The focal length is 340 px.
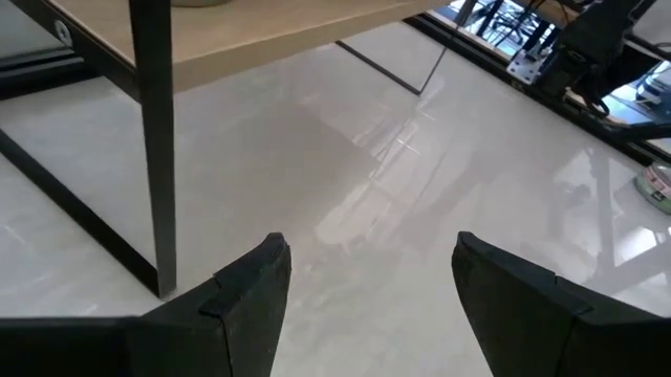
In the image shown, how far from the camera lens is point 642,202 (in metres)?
0.51

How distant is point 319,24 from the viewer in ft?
0.54

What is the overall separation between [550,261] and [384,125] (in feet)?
0.78

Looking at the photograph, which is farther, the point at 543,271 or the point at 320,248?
the point at 320,248

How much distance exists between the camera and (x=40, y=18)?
0.376 feet

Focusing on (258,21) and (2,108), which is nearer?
(258,21)

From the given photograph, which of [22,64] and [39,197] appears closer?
[39,197]

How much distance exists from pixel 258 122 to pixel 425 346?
0.26m

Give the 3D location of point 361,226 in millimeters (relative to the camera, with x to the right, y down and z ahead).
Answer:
(20, 31, 300)

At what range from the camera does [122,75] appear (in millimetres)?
107

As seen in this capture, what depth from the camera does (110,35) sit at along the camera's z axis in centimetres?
10.8

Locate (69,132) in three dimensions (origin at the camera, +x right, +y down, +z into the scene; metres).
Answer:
(-0.215, -0.047, 0.268)

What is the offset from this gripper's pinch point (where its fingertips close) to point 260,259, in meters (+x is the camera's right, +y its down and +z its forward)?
(-0.030, -0.002, -0.024)

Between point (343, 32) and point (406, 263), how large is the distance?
18.8cm

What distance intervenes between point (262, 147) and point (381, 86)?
0.24 meters

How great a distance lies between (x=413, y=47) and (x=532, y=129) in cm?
25.4

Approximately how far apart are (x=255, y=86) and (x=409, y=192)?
0.695ft

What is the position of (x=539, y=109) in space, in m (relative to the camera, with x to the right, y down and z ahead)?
(0.373, -0.152, 0.624)

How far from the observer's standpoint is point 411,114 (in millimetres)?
460

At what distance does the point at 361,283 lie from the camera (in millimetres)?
262

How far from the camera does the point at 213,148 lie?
0.31 meters

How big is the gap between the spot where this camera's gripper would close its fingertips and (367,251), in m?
0.18

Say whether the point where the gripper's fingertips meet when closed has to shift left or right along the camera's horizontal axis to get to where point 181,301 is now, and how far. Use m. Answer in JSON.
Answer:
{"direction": "left", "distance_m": 0.040}

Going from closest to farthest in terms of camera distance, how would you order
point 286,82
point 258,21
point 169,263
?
point 258,21 < point 169,263 < point 286,82

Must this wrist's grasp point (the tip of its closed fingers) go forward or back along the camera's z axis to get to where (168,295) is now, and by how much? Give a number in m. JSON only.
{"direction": "forward", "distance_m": 0.103}

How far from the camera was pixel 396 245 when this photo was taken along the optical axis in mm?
298

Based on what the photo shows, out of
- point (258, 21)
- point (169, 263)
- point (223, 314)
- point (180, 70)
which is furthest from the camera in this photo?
point (169, 263)
